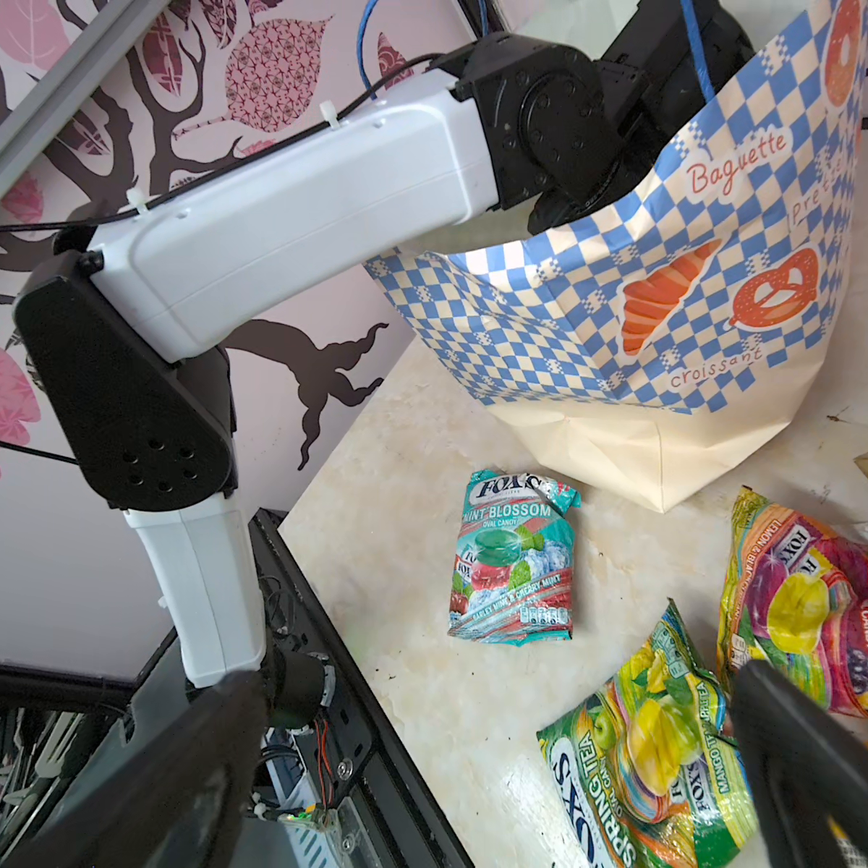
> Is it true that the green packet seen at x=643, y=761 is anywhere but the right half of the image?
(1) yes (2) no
2
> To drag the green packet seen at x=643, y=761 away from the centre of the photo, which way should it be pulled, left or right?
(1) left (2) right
2
